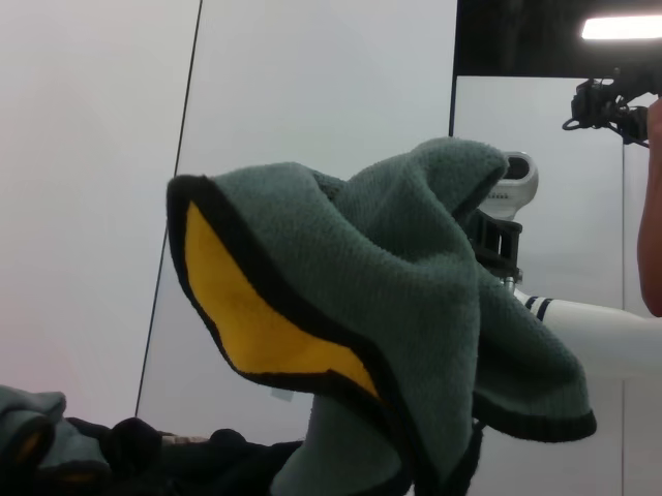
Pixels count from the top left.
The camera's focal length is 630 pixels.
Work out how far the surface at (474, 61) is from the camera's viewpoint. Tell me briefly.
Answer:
Roughly 525.5 cm.
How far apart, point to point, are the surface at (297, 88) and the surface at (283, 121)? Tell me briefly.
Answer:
About 5.6 cm.
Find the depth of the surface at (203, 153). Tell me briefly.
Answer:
91.5 cm from the camera.
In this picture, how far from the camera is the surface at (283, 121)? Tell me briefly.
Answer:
Its depth is about 92.6 cm.
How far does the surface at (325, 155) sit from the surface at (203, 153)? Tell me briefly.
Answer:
Somewhere around 17.7 cm.
